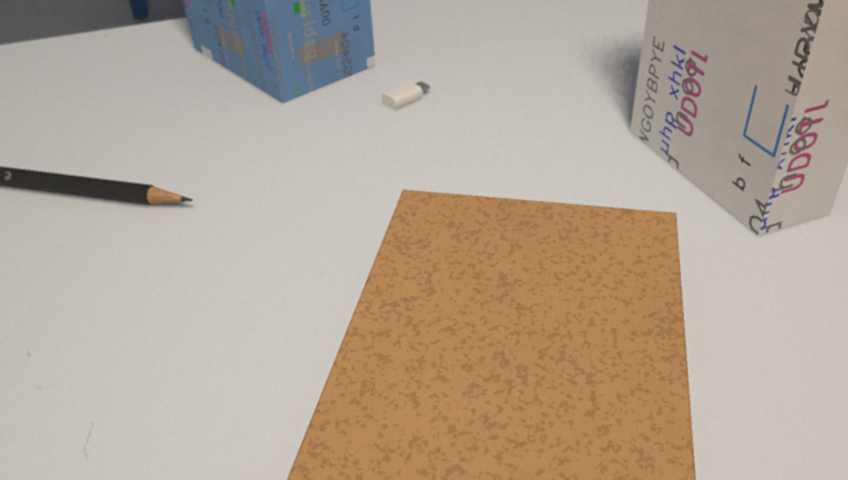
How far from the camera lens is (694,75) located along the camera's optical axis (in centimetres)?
31.9

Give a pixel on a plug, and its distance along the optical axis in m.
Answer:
(404, 94), 0.400 m

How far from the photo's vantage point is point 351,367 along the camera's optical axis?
23.5 cm

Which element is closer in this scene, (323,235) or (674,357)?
(674,357)

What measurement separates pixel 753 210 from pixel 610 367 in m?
0.117

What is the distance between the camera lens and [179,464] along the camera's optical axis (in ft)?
0.768

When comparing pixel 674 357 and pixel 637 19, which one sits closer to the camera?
pixel 674 357

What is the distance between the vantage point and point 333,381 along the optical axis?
231 millimetres

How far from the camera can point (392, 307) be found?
255 millimetres

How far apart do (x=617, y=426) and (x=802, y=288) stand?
11.4cm

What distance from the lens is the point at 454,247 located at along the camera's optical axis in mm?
278

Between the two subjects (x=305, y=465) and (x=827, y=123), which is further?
(x=827, y=123)

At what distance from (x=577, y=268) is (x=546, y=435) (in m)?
0.072

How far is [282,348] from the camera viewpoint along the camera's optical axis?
0.270m

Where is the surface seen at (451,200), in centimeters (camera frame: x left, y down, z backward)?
(-1.1, -1.5, -30.1)

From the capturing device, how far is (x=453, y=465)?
206 mm

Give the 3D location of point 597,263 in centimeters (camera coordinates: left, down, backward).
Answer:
(-5.9, 0.8, -26.8)

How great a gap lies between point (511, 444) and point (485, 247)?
8.5cm
